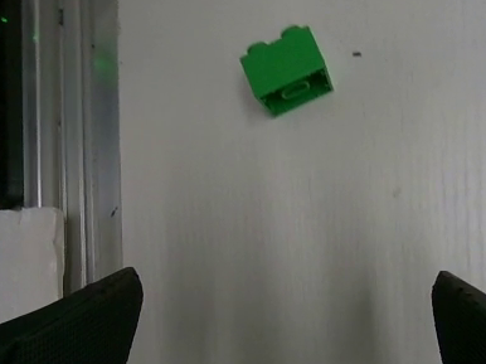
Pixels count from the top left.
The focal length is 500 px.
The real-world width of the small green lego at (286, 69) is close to 3.1 cm.
